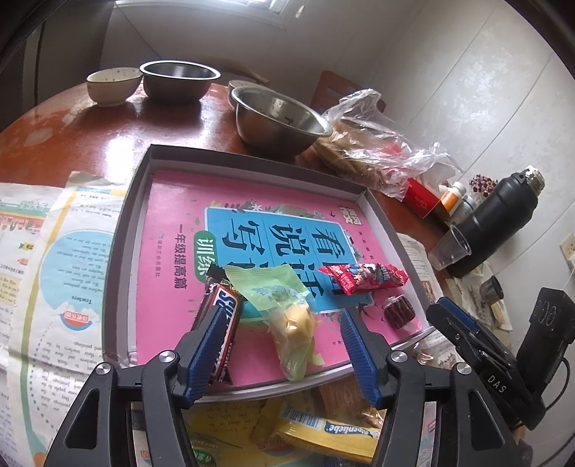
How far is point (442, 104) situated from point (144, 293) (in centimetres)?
123.4

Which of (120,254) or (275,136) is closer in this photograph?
(120,254)

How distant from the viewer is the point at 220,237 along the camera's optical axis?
0.666 ft

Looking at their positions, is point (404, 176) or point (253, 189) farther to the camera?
point (404, 176)

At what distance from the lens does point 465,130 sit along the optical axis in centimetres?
69.8

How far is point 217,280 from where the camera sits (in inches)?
6.44

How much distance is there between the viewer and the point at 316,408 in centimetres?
14.5

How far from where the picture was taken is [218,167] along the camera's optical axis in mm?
246

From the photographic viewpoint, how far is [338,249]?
26.5 centimetres

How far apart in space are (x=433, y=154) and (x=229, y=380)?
381 mm

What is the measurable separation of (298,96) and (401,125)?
23.59 inches

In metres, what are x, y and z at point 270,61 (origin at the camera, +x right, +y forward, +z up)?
(-0.087, 0.993, 0.926)

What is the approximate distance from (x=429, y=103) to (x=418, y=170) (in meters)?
0.872

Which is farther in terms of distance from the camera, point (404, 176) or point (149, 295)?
point (404, 176)

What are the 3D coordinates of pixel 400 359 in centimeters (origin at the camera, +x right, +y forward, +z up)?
(4.3, 7.1, -4.7)

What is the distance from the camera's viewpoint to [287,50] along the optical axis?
0.962 m

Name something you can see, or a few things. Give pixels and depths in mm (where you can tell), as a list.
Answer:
- red snack packet (362, 277): 210 mm
- shallow grey tray (122, 234): 138 mm
- small dark wrapped candy (400, 312): 212 mm
- green-wrapped yellow pastry (290, 320): 144 mm
- ceramic bowl (113, 85)

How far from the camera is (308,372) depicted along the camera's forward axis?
15.0cm
